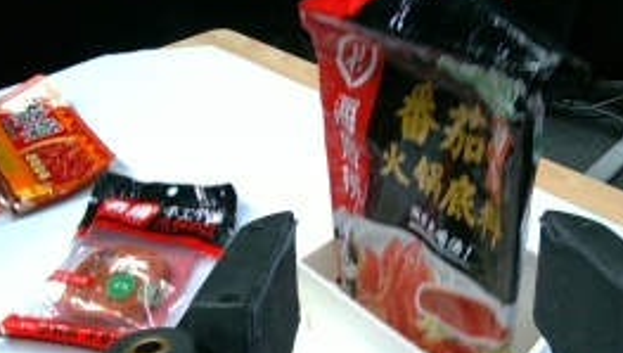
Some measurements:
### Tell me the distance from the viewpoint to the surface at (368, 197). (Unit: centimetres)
Estimated at 25.5 cm.

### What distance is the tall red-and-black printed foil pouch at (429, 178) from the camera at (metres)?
0.214 m, roughly.

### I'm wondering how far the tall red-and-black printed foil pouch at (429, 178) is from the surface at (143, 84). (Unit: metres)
My estimate is 0.468 m.

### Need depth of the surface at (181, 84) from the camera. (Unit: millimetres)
605 mm.

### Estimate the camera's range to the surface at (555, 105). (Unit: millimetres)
Estimated at 1842 mm.

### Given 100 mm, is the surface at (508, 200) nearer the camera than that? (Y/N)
N.

